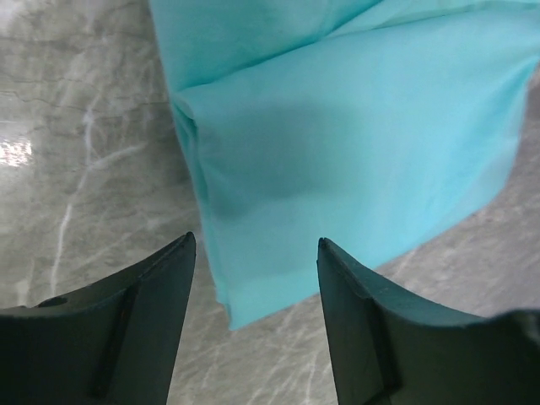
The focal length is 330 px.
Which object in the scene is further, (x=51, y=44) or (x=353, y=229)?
(x=353, y=229)

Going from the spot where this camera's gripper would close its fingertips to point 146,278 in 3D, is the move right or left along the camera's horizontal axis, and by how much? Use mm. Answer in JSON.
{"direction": "left", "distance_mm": 29}

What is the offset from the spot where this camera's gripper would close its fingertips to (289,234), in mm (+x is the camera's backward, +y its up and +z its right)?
(-43, 0, 18)

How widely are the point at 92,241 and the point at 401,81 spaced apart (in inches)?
7.36

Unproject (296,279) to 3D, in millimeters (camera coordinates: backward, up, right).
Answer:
(-215, -49, 18)

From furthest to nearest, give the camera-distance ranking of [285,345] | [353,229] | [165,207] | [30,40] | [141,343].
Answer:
1. [285,345]
2. [353,229]
3. [165,207]
4. [30,40]
5. [141,343]

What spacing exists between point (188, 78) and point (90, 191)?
74 millimetres

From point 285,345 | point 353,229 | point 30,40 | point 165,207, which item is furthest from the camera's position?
point 285,345

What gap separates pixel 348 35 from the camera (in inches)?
6.24

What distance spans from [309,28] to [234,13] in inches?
1.42

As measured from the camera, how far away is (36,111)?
0.14 meters

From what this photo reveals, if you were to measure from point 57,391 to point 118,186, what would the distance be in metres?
0.12

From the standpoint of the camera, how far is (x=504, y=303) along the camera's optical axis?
1.736ft

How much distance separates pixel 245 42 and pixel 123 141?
0.07 meters

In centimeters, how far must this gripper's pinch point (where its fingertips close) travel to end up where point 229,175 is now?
3.5

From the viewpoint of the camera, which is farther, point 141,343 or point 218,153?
point 218,153

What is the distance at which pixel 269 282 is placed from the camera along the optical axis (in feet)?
0.68

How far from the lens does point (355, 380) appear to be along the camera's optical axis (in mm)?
87

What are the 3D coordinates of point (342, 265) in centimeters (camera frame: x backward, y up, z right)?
(-10.7, -2.0, 2.4)

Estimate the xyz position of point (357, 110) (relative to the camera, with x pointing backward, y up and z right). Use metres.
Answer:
(-0.171, 0.049, 0.046)

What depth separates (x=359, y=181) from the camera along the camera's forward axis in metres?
0.19

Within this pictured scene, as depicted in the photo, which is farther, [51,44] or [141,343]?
[51,44]

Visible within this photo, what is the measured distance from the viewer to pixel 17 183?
0.481ft

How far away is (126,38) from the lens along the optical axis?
0.14m

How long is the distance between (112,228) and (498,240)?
0.43 metres

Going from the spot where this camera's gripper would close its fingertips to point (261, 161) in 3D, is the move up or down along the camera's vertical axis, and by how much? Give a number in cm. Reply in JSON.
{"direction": "up", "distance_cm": 3.9}

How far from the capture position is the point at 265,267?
0.20 m
